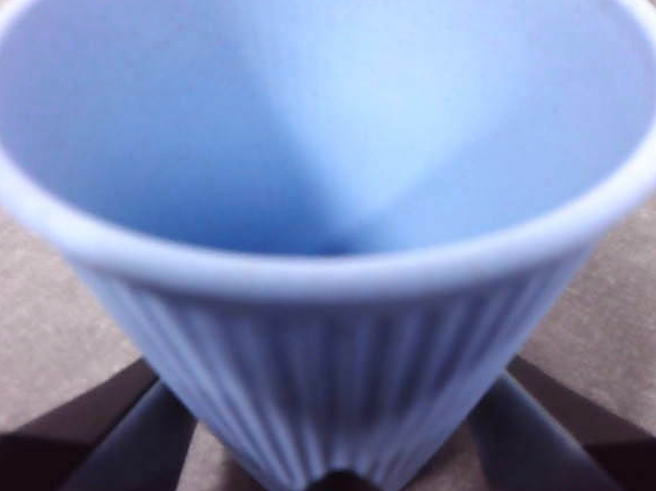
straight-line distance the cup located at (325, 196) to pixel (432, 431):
56 mm
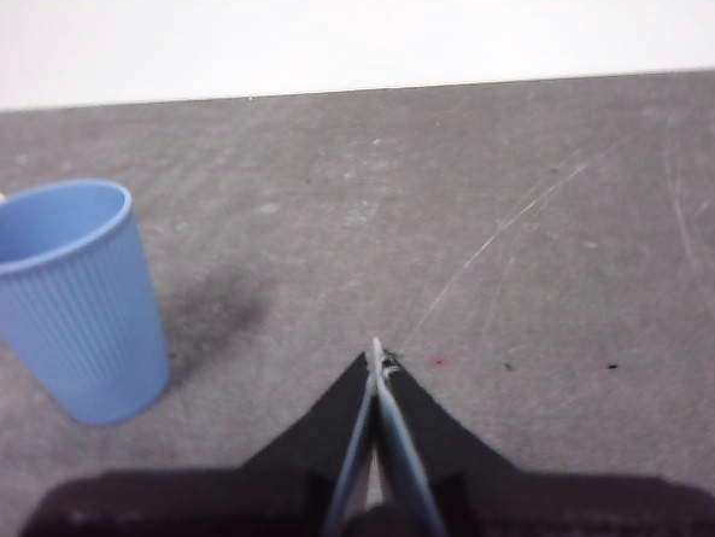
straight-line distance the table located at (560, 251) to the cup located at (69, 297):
294 mm
